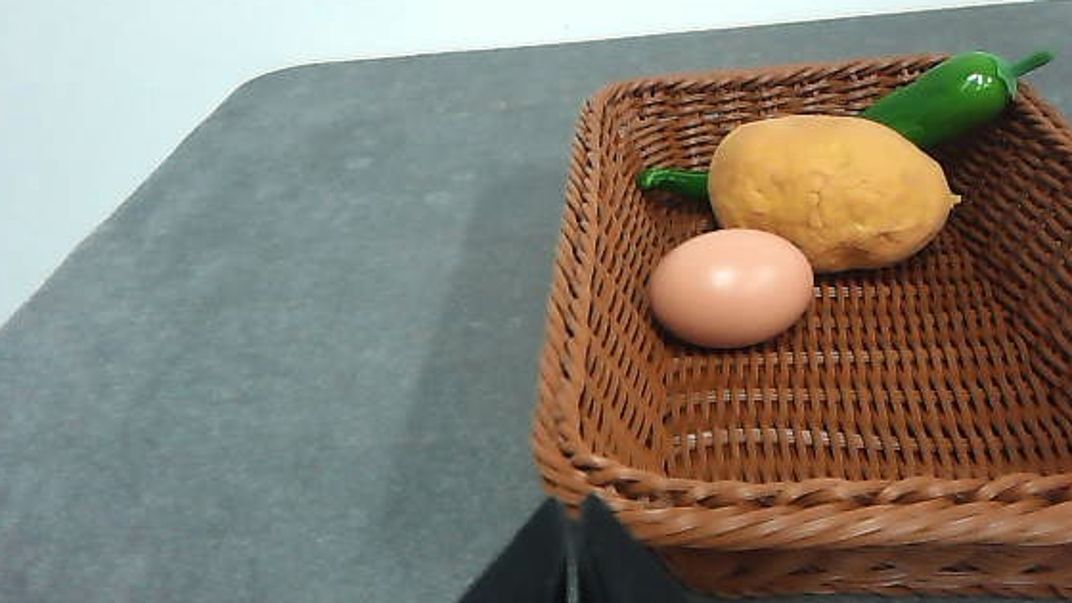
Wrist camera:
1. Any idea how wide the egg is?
about 2.3 inches
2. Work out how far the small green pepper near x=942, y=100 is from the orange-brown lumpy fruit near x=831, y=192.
about 3.4 inches
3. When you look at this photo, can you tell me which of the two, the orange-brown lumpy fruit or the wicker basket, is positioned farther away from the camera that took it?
the orange-brown lumpy fruit
